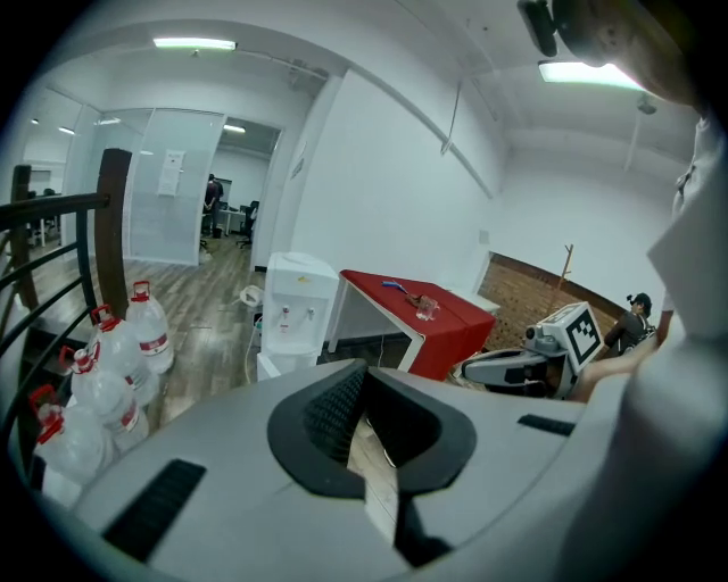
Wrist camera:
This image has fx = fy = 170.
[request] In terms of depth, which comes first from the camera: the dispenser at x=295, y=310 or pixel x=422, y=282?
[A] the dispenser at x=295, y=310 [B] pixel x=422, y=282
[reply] [A]
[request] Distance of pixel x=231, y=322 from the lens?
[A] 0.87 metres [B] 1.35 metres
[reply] [B]
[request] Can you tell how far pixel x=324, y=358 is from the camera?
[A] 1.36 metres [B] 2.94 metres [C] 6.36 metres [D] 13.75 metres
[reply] [A]
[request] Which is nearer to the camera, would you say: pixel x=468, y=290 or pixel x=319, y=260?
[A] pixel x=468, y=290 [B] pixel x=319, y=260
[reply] [B]
